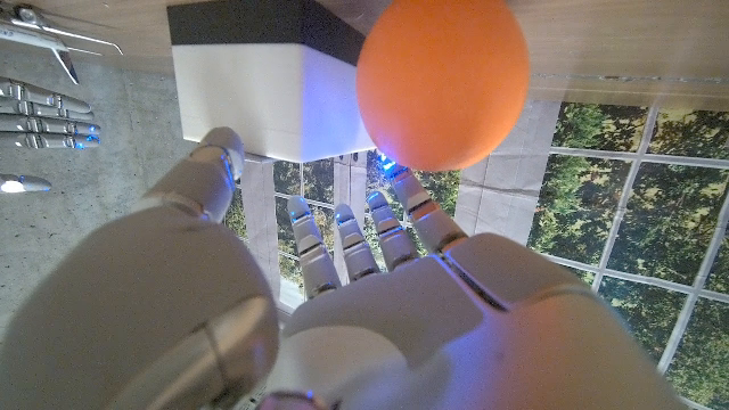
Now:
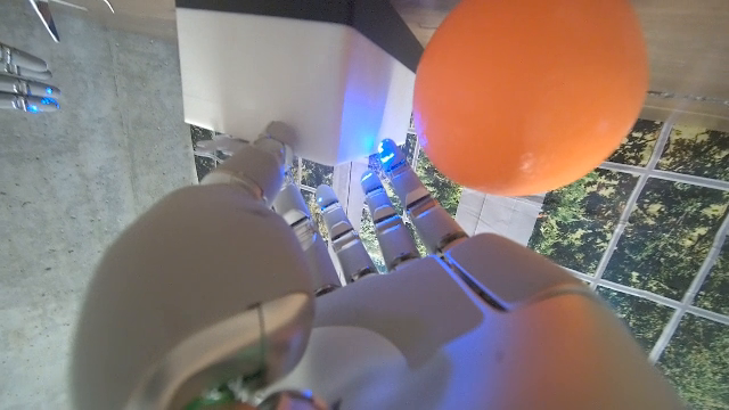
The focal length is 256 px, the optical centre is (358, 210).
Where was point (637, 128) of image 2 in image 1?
[623, 115]
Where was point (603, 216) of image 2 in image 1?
[600, 205]
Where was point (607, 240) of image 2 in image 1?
[608, 229]
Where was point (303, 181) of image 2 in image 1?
[307, 195]
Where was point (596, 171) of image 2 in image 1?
[587, 160]
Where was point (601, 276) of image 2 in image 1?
[606, 265]
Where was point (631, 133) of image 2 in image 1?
[618, 121]
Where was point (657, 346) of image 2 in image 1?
[674, 335]
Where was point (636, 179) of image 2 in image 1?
[628, 165]
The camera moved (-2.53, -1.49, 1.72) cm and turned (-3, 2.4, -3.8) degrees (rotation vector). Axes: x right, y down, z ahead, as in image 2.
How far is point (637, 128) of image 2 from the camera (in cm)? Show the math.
Same point in image 1: (623, 115)
Lens distortion: small
Corrected for the turn = (623, 115) rotated by (3, -2.4, 3.8) degrees = (612, 121)
Parallax in x = 612 − 637 = -25 px
Pixels from centre = 612 − 358 = 254 px
Depth = (focal length × move right − pixels from centre × move ahead) ÷ parallax = (256 × (-2.53) − 254 × 1.72) ÷ (-25) = (-647.68 − 436.88) ÷ (-25) = -1084.56 ÷ (-25) = 43.4 cm
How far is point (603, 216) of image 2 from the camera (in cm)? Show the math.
Same point in image 1: (600, 205)
Lens distortion: small
Corrected for the turn = (600, 205) rotated by (3, -2.4, 3.8) degrees = (581, 207)
Parallax in x = 581 − 603 = -22 px
Pixels from centre = 581 − 358 = 223 px
Depth = (focal length × move right − pixels from centre × move ahead) ÷ parallax = (256 × (-2.53) − 223 × 1.72) ÷ (-22) = (-647.68 − 383.56) ÷ (-22) = -1031.24 ÷ (-22) = 46.9 cm
